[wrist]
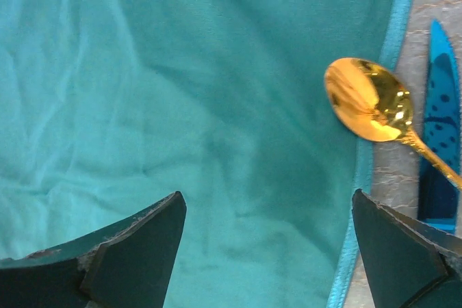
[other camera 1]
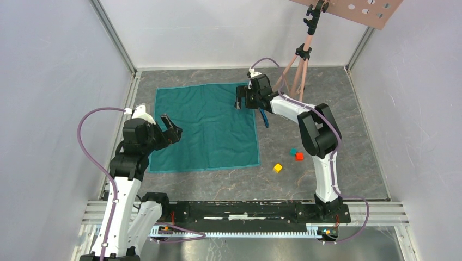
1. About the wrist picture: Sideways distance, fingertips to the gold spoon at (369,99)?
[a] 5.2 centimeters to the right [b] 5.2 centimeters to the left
[a] 5.2 centimeters to the right
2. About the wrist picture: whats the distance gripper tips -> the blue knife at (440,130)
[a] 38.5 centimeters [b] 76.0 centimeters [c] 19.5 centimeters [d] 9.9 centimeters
[d] 9.9 centimeters
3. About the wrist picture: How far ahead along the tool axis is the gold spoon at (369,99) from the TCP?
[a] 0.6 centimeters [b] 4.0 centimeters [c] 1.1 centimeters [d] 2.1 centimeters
[b] 4.0 centimeters
